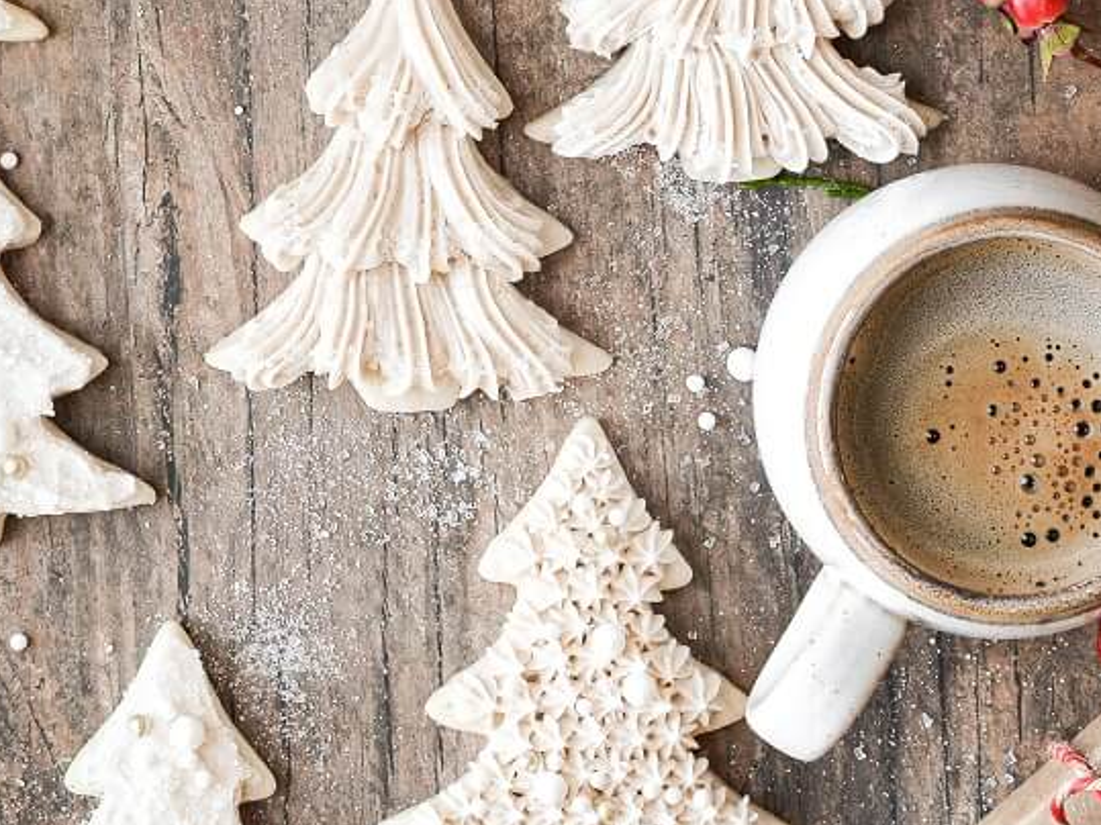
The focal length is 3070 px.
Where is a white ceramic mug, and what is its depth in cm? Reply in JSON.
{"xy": [814, 466], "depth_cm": 50.9}
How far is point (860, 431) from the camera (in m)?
0.524
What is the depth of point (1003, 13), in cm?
55.6
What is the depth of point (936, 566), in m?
0.516
